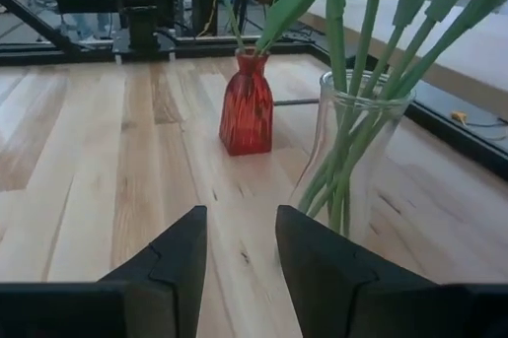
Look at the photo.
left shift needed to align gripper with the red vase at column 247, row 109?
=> no
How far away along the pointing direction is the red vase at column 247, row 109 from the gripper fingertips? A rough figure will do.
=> ~10 in
